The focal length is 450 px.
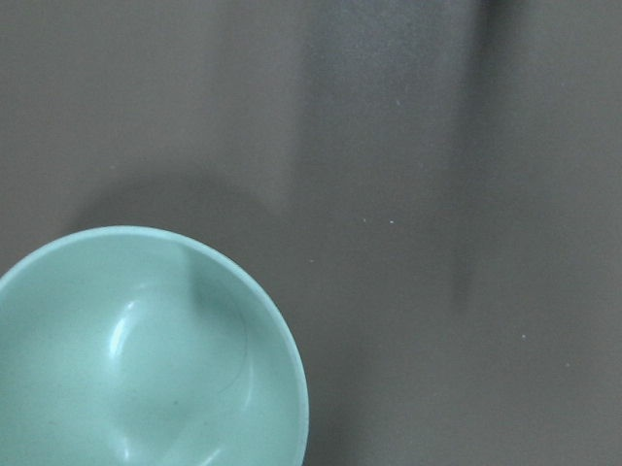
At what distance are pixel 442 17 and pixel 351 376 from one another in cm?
17.9

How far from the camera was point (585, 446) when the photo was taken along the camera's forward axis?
8.42 inches

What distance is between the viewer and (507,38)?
0.706 feet

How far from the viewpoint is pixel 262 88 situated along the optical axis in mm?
220

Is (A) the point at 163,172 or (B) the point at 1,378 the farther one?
(A) the point at 163,172

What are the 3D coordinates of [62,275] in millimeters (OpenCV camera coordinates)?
(-100, 18, 180)

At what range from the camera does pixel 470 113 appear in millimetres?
216

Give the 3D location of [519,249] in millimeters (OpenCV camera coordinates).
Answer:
(99, 8, 215)

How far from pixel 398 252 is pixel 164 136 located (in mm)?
129

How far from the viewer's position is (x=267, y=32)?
22.0 cm

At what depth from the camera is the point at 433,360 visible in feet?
0.712

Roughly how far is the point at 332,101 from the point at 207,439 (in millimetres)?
175

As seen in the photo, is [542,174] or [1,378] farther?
[542,174]

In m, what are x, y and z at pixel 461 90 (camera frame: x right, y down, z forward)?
(0.072, -0.068, 0.216)

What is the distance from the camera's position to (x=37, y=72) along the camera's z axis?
225 mm

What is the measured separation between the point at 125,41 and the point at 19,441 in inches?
7.45

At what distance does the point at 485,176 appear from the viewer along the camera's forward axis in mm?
216

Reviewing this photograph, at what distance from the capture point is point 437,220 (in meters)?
0.217

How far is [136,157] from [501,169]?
7.03 inches

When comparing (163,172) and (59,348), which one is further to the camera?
(163,172)
